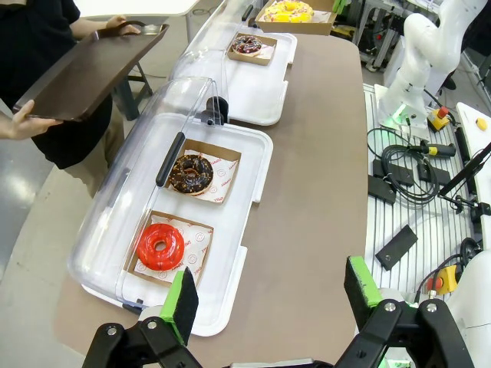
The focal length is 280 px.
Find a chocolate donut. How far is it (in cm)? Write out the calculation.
Location: (192, 172)
Endpoints: (182, 193), (201, 156)
Apparent span = √((201 − 182)² + (193 − 156)²) = 42 px
Real span ≈ 9.1 cm
Distance from the camera = focal length × real span / apparent span = 280 × 9.1 / 42 = 60.7 cm
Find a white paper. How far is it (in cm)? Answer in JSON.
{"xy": [196, 237], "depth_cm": 53.0}
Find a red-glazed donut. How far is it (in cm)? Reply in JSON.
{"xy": [164, 260], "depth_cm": 48.0}
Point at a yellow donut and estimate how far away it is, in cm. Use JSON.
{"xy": [294, 11], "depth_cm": 44.1}
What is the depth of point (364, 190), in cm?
61.8
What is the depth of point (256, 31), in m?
0.862
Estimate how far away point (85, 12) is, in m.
1.042
